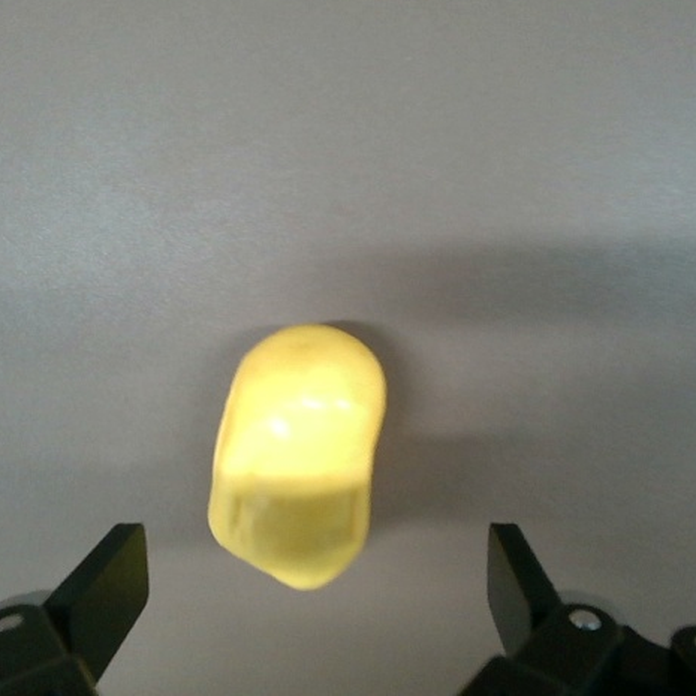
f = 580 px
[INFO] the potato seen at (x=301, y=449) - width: 2.1 inches
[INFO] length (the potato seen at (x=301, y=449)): 3.4 inches
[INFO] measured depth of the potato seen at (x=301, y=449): 7.3 inches
